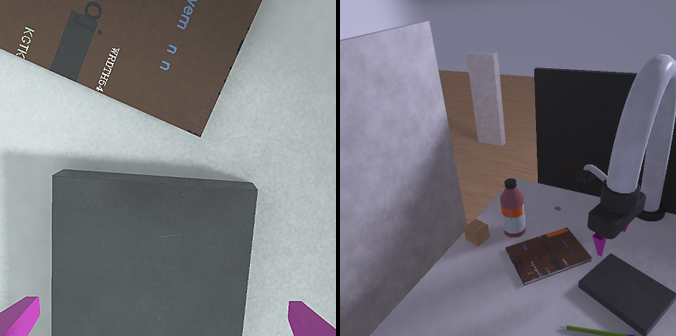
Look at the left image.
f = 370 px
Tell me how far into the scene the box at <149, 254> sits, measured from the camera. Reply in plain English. The picture puts the box at <149, 254> at a depth of 22 centimeters.
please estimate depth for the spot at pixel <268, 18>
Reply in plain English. The estimated depth of the spot at pixel <268, 18> from the camera is 21 centimeters.
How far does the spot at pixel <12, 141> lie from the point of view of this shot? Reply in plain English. Measured from the camera, the spot at pixel <12, 141> is 24 centimeters away.
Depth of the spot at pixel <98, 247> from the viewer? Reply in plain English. The spot at pixel <98, 247> lies at roughly 22 centimeters from the camera.
